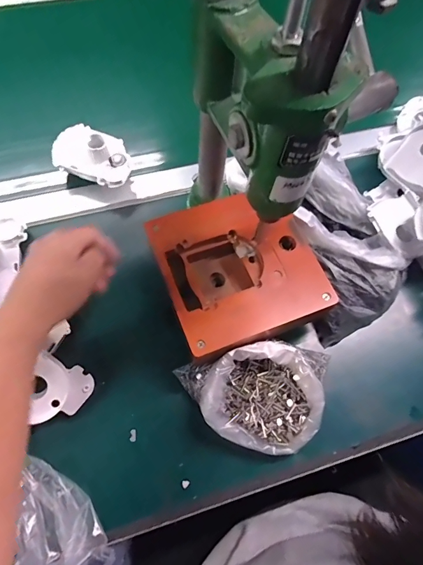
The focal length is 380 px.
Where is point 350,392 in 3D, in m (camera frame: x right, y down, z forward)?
(0.147, 0.117, 0.404)

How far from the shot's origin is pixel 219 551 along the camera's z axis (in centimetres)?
43.3

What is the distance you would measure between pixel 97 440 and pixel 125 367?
0.076 m

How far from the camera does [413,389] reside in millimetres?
411

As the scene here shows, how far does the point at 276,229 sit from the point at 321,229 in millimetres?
58

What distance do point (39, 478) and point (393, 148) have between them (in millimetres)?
534

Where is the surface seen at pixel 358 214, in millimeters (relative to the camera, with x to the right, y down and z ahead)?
(179, -83, 463)

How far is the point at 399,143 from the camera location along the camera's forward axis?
18.82 inches

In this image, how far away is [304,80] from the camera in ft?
0.657

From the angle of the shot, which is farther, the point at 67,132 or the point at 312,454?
the point at 67,132

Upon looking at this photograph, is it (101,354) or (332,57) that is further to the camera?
(101,354)

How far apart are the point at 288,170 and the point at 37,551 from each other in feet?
1.212

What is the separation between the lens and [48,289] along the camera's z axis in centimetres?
29.2

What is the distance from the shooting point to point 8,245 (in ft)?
1.428

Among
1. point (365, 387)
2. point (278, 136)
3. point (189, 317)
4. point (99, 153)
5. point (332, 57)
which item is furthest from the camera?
point (99, 153)

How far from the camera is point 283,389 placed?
37.2cm

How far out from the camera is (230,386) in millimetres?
370

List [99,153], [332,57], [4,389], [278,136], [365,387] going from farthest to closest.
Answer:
[99,153] → [365,387] → [4,389] → [278,136] → [332,57]

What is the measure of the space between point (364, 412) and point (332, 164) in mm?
303

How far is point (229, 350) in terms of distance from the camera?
0.358 m

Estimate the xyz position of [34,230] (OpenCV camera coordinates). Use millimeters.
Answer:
(-214, -63, 460)

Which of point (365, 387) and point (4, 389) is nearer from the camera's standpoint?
point (4, 389)

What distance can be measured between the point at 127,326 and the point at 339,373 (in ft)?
0.792
